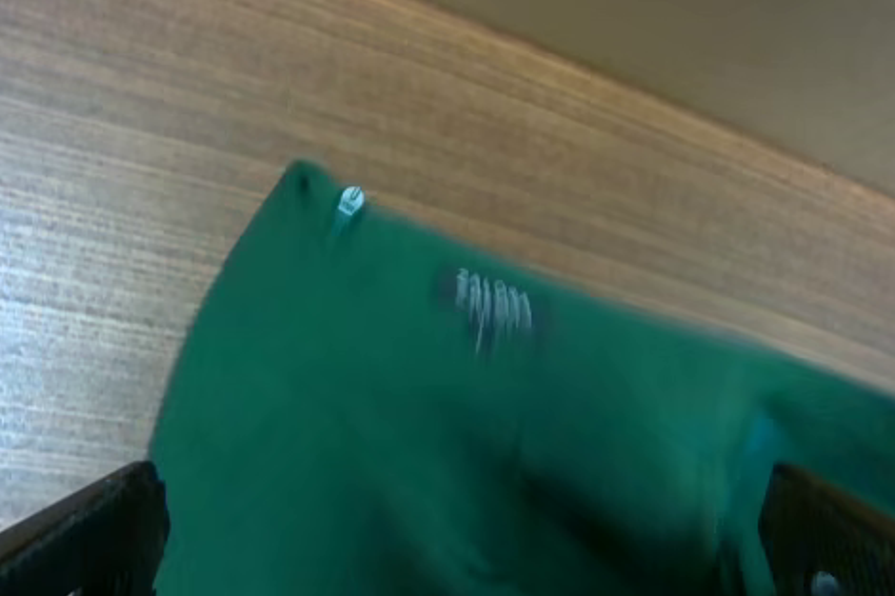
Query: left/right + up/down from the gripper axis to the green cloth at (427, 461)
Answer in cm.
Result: left by 1.6 centimeters, down by 9.8 centimeters
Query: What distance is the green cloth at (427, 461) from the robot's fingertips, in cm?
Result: 15.0 centimeters
